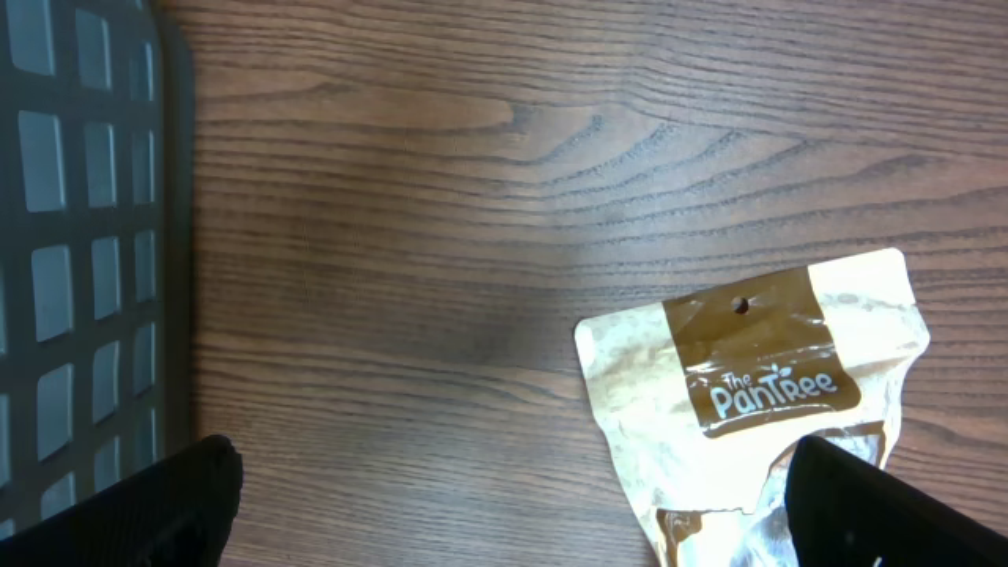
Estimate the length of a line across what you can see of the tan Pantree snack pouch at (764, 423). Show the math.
Real size ≈ 14.6 cm
Endpoints: (613, 461), (899, 390)
Size in pixels = √((899 - 613)² + (461 - 390)²) = 295 px
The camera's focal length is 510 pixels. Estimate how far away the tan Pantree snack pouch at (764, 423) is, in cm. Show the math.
Distance from the camera = focal length · real size / size in pixels = 510 · 14.6 / 295 = 25.2 cm
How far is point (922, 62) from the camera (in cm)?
22.4
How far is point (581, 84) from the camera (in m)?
0.228
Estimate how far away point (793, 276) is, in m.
0.242
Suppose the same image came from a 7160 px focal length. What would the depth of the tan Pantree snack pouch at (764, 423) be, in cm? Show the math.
Distance from the camera = focal length · real size / size in pixels = 7160 · 14.6 / 295 = 354.4 cm
